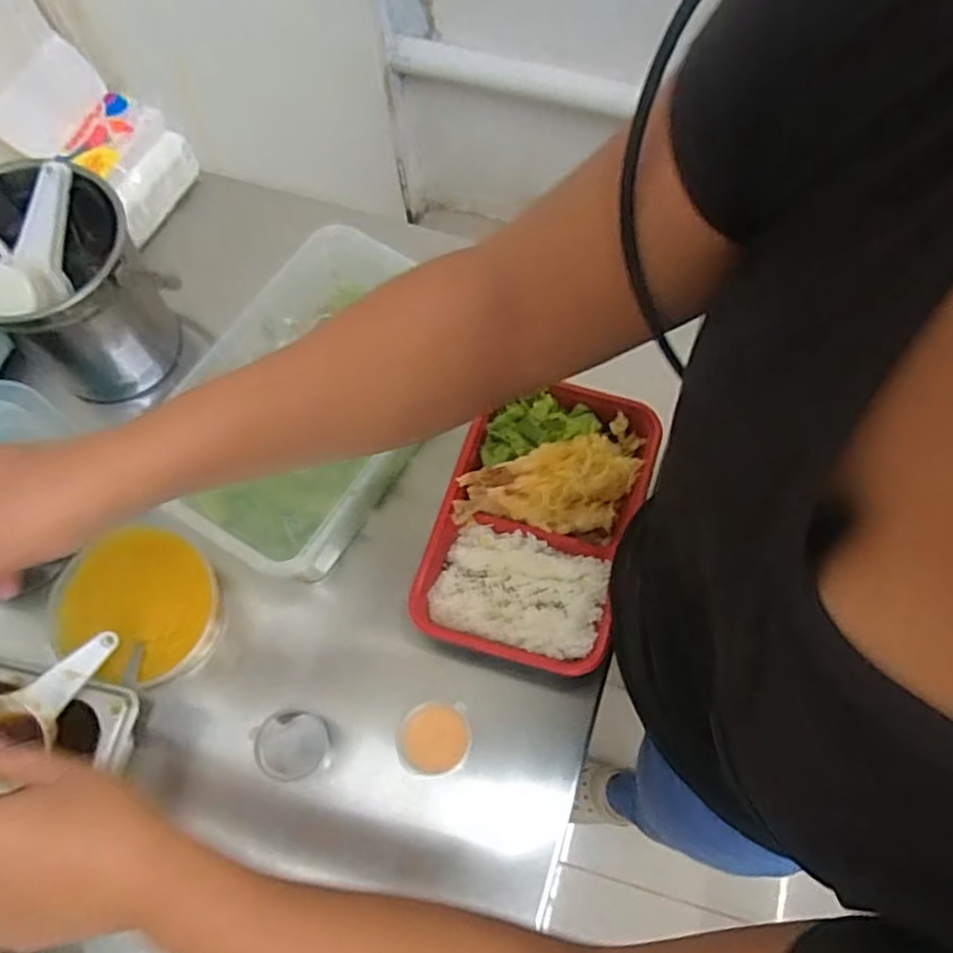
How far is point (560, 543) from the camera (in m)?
0.508
